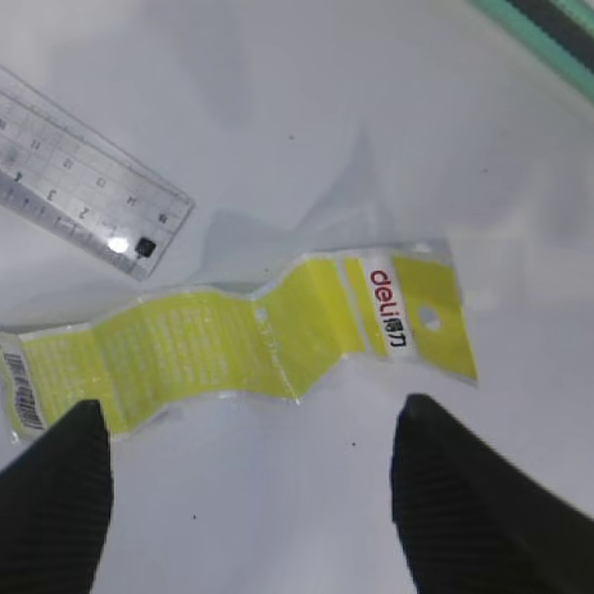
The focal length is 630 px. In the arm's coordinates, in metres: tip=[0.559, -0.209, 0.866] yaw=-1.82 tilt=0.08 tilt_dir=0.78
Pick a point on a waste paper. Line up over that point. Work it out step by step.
Waste paper: at (239, 339)
Where the gripper would land: (257, 301)
Gap right in the image: about -0.006 m
Gap up in the image: about -0.015 m
Image right, in the arm's axes = (cos(yaw), sin(yaw)) = (cos(-1.82), sin(-1.82)) = (-0.247, -0.969)
Image up, in the arm's axes = (-sin(yaw), cos(yaw)) = (0.969, -0.247)
Move = gap right * image right + gap up * image up = -0.006 * (-0.247, -0.969) + (-0.015) * (0.969, -0.247) = (-0.013, 0.010) m
Goal = tip + move = (0.559, -0.209) + (-0.013, 0.010) = (0.546, -0.199) m
Length of the move = sqrt((-0.013)^2 + 0.010^2) = 0.016 m
Lined up to begin with (within 0.02 m)? 0.016 < 0.02, so yes
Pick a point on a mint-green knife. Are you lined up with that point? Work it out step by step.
Mint-green knife: at (590, 66)
Where the gripper would land: (257, 301)
Gap right in the image: about 0.086 m
Gap up in the image: about 0.060 m
Image right, in the arm's axes = (cos(yaw), sin(yaw)) = (cos(-1.82), sin(-1.82)) = (-0.247, -0.969)
Image up, in the arm's axes = (-sin(yaw), cos(yaw)) = (0.969, -0.247)
Move = gap right * image right + gap up * image up = 0.086 * (-0.247, -0.969) + 0.060 * (0.969, -0.247) = (0.037, -0.098) m
Goal = tip + move = (0.559, -0.209) + (0.037, -0.098) = (0.596, -0.307) m
Length of the move = sqrt(0.037^2 + (-0.098)^2) = 0.105 m
Lined up (within 0.02 m)? 0.105 >= 0.02, so no
